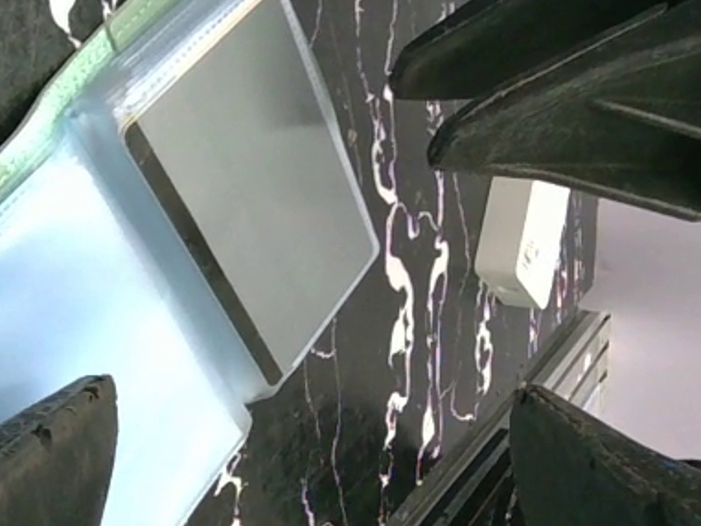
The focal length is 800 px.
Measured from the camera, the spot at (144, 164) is 16.1 cm away.
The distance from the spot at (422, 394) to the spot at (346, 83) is 15.0 cm.
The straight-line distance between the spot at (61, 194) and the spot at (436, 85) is 9.5 cm.
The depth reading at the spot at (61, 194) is 15.0 cm.
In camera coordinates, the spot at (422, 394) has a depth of 35.5 cm.
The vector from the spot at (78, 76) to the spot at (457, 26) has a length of 8.6 cm.
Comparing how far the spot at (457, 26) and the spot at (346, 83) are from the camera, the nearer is the spot at (457, 26).
